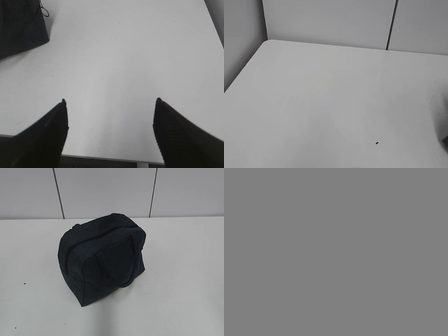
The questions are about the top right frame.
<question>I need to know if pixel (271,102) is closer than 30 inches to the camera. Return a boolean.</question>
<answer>True</answer>
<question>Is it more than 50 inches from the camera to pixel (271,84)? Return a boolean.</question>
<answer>False</answer>
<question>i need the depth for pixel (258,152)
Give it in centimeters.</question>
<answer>Close to 40.1 centimeters.</answer>
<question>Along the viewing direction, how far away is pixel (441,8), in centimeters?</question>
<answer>Roughly 60.7 centimeters.</answer>
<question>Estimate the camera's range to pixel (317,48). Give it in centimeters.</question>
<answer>65.8 centimeters from the camera.</answer>
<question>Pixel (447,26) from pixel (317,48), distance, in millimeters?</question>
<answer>Roughly 370 millimeters.</answer>
